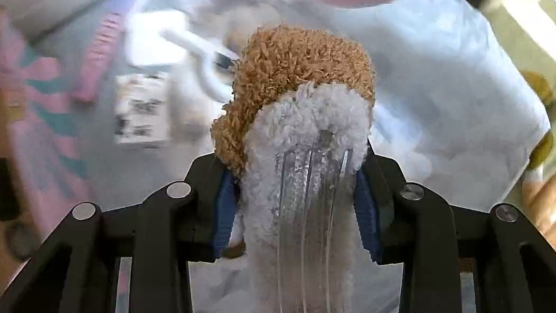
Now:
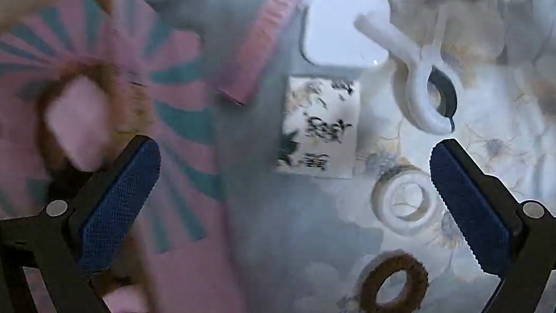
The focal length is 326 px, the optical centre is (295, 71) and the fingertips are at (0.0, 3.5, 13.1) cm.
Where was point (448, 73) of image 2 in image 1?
[232, 57]
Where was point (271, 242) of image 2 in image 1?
[121, 199]
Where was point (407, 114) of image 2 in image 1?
[204, 91]
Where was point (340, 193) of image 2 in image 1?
[164, 154]
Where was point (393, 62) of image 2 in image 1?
[191, 56]
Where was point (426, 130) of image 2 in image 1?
[217, 99]
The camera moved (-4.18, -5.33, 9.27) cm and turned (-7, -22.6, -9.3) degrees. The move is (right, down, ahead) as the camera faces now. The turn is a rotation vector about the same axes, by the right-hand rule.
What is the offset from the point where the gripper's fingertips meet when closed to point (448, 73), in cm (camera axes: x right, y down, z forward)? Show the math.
In image 1: (232, 57)
Lens distortion: too large to triangulate
Depth: about 21.4 cm
Right of the camera: about 10.9 cm
Down from the camera: about 0.1 cm
From the fingertips = (right, down, depth) - fingertips = (10.9, 0.1, 21.4) - (0.0, 3.5, 13.1) = (10.9, -3.4, 8.3) cm
Is that point where the fingertips would close? no
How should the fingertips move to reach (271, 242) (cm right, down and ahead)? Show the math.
In image 1: (121, 199)
Lens distortion: large, but it mostly cancels out here
Corrected for the turn = (121, 199) rotated by (7, 22.6, 9.3) degrees = (254, 127)
Shift in y = 127 - 242 = -115 px
Pixels from centre = 127 - 71 = 56 px
Depth = (focal length * move down - pixels from centre * move ahead) / shift = (326 * (-5.33) - 56 * 9.27) / (-115) = (-1737.58 - 519.12) / (-115) = -2256.7 / (-115) = 19.6 cm
Right of the camera: about -1.6 cm
Down from the camera: about 11.4 cm
From the fingertips = (right, down, depth) - fingertips = (-1.6, 11.4, 19.6) - (0.0, 3.5, 13.1) = (-1.6, 7.9, 6.5) cm
Is that point where the fingertips would close? no
